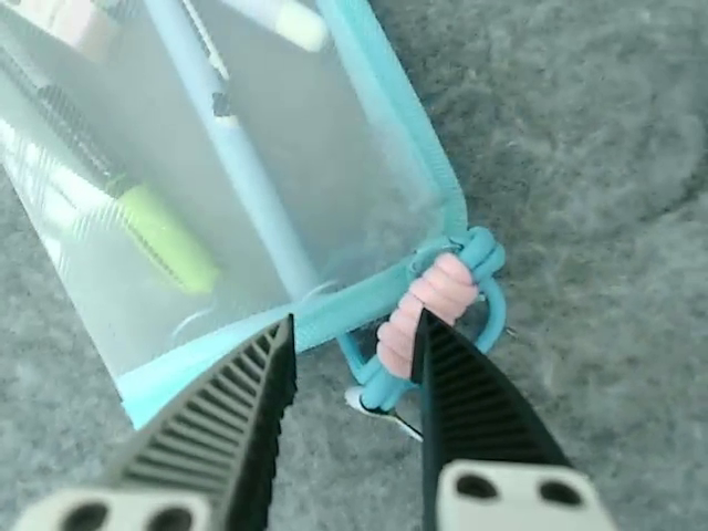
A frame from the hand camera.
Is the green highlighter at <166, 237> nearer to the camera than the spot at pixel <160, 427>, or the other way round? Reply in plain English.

The spot at pixel <160, 427> is closer.

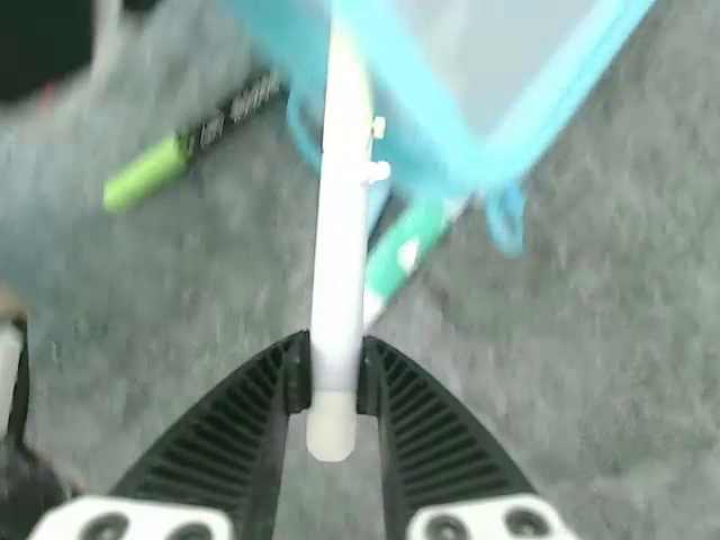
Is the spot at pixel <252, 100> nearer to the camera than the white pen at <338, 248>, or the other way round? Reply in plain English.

The white pen at <338, 248> is closer.

